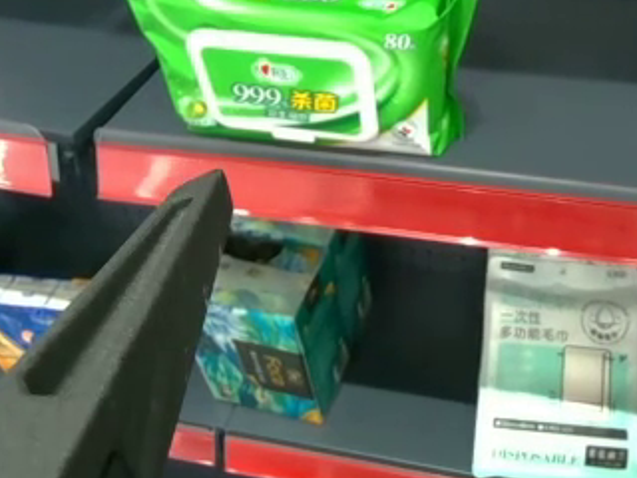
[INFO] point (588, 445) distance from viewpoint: 0.631 metres
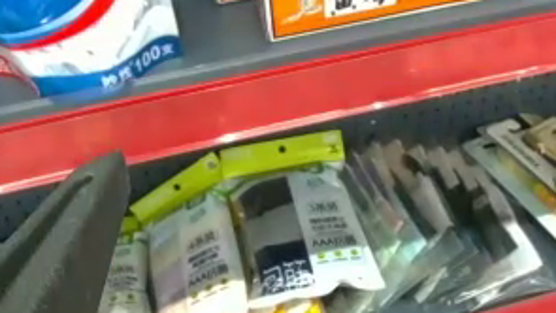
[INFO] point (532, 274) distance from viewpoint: 0.711 metres
